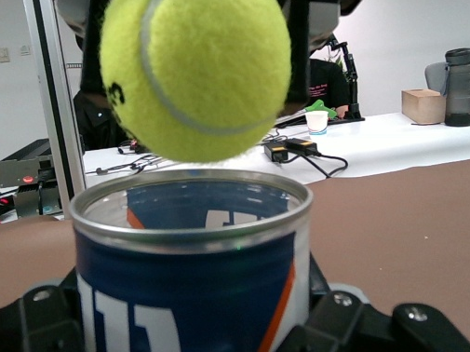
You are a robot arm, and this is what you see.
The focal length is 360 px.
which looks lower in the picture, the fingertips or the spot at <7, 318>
the spot at <7, 318>
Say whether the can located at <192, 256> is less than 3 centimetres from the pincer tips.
no
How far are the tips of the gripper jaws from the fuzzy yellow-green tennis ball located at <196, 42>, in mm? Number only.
105
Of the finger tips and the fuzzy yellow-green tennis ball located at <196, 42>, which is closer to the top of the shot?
the fuzzy yellow-green tennis ball located at <196, 42>
